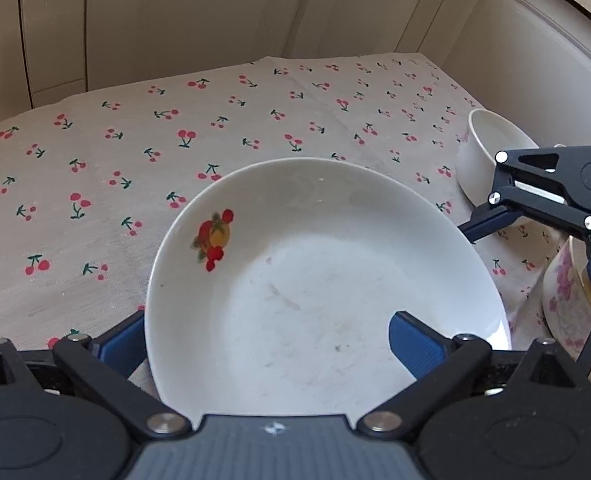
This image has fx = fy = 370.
Checking the surface at (371, 283) against the surface at (436, 28), the one with less depth is the surface at (371, 283).
The distance from the camera to the surface at (200, 364) is 14 cm.
The surface at (137, 130) has a depth from the camera of 22 cm.
Of the surface at (475, 189) and the surface at (67, 170), the camera is closer to the surface at (67, 170).
The surface at (67, 170) and the surface at (475, 189) sit about 29 cm from each other.
The straight-line distance between the surface at (436, 28) and the surface at (345, 217) is 80 cm.
The photo places the surface at (345, 217) at a depth of 21 cm.
